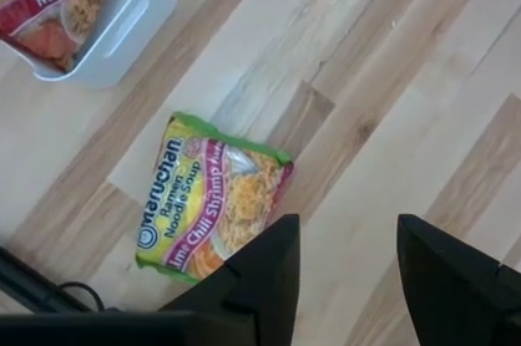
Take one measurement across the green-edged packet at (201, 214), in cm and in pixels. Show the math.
Real span ≈ 13.2 cm
Endpoints: (176, 277), (233, 137)
Apparent span = sqrt((233 - 176)^2 + (277 - 137)^2) = 151 px
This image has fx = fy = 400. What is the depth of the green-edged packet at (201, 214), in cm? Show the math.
Depth = focal length * real span / apparent span = 400 * 13.2 / 151 = 35.0 cm
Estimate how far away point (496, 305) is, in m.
0.06
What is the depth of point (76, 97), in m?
0.38
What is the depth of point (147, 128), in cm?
37.8
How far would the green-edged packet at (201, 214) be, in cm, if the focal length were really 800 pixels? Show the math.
Depth = focal length * real span / apparent span = 800 * 13.2 / 151 = 69.9 cm
